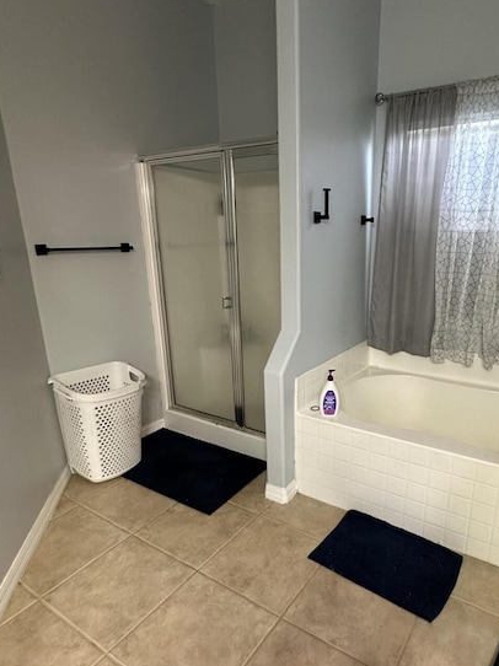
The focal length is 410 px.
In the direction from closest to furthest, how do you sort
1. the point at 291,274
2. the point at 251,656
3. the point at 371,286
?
the point at 251,656 < the point at 291,274 < the point at 371,286

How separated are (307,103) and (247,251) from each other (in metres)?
0.87

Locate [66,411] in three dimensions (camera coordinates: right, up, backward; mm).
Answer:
(-919, -416, -2202)

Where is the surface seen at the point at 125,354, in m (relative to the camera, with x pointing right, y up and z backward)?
(-0.74, -0.15, -2.64)

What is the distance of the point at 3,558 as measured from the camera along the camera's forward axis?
1611 millimetres

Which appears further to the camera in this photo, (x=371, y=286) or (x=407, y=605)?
(x=371, y=286)

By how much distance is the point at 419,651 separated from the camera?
121 centimetres

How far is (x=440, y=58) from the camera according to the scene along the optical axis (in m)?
2.14

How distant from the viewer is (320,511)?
1918mm

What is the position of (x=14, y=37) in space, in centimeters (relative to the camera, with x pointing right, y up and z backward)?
(-102, 129, -206)

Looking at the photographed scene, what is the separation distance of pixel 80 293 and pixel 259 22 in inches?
81.9

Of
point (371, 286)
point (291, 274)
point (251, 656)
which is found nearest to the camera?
point (251, 656)

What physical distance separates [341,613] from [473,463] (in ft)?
2.48

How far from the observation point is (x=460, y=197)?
6.82 feet

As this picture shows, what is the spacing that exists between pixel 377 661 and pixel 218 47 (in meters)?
3.59

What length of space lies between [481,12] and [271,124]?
1.32 m

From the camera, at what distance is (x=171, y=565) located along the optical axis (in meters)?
1.67

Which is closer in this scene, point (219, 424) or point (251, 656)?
point (251, 656)

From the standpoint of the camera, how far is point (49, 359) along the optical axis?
2.24m

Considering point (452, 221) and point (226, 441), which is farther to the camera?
point (226, 441)

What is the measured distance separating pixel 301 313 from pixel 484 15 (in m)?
1.73

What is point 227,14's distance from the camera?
2946mm

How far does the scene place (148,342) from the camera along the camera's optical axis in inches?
110
